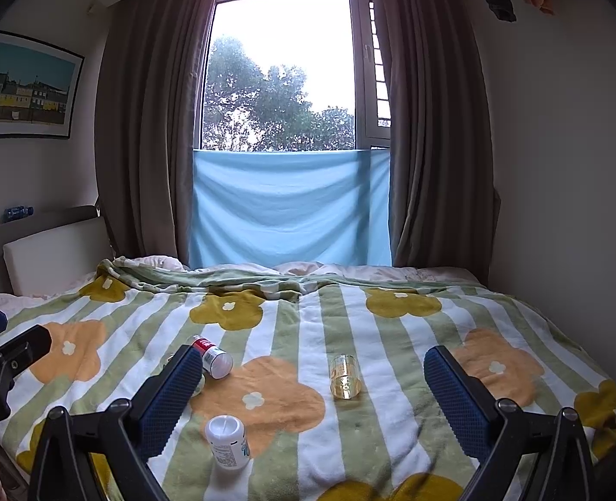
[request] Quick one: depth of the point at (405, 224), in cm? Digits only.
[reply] 118.7
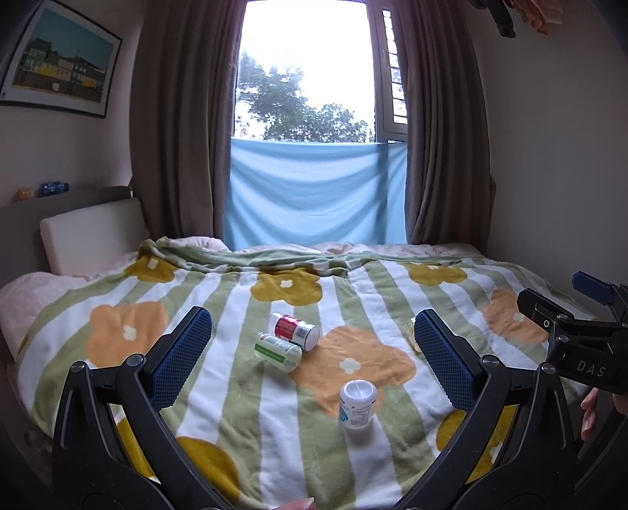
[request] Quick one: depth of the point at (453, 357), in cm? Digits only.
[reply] 7.1
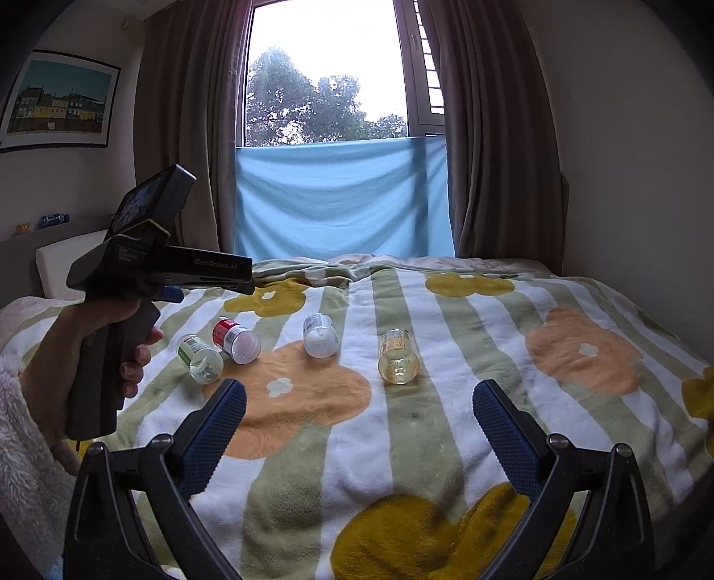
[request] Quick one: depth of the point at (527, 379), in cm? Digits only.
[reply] 35.7
